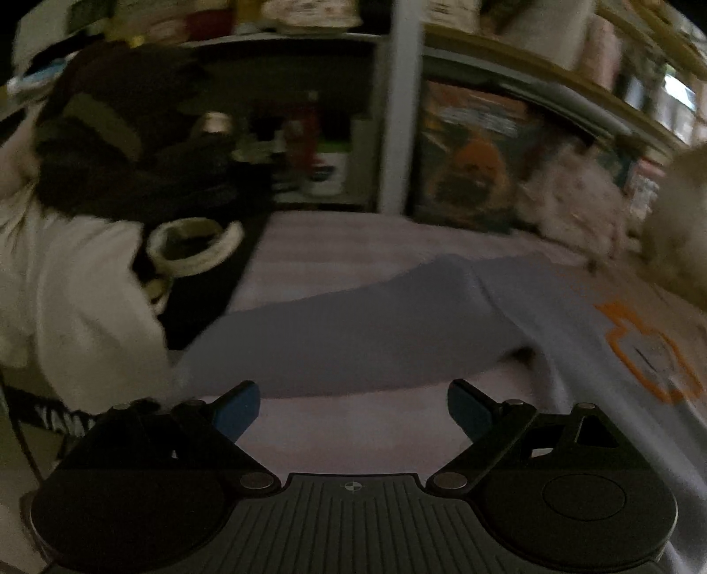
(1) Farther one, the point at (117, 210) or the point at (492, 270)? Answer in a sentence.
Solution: The point at (492, 270) is more distant.
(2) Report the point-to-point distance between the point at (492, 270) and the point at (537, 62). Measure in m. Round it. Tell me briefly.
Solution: Best guess: 0.40m.
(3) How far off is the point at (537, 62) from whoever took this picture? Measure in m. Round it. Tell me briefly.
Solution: 0.38m, roughly.
